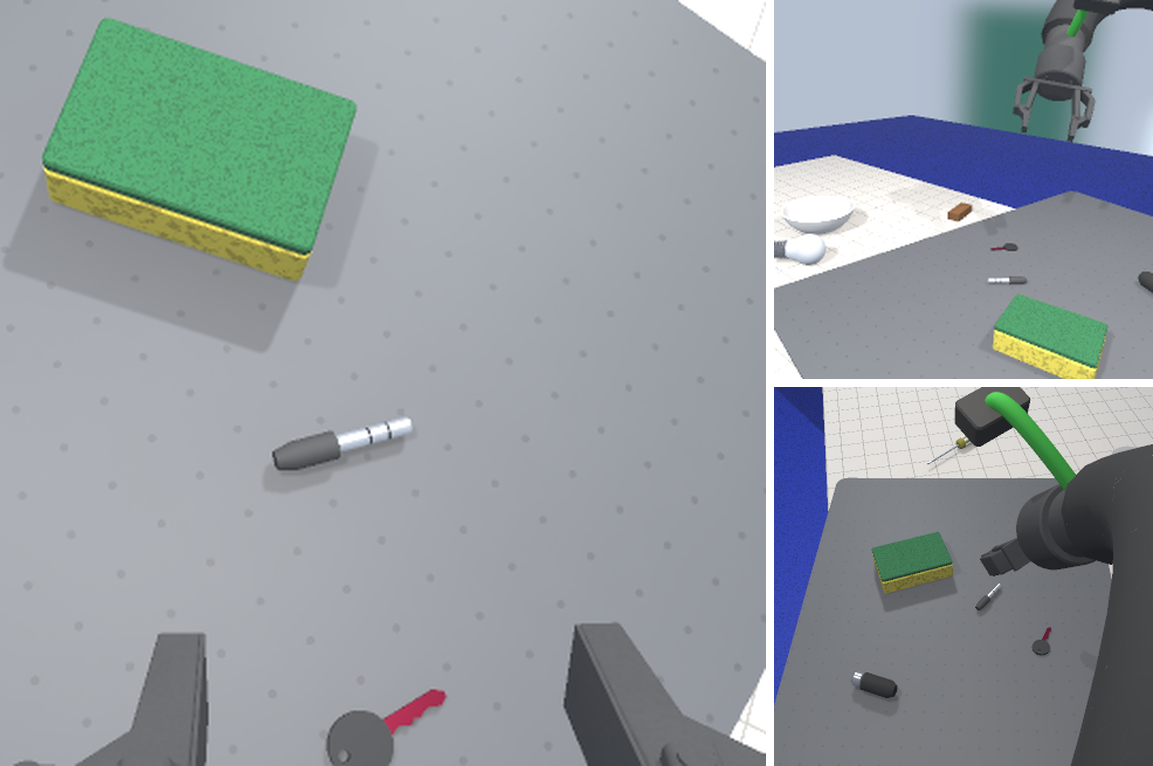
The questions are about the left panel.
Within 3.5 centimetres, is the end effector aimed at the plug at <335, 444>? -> nope
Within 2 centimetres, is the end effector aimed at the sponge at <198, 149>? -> nope
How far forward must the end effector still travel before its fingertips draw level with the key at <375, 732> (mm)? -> 133
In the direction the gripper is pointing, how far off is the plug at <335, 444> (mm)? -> 192
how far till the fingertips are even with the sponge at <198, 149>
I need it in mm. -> 241
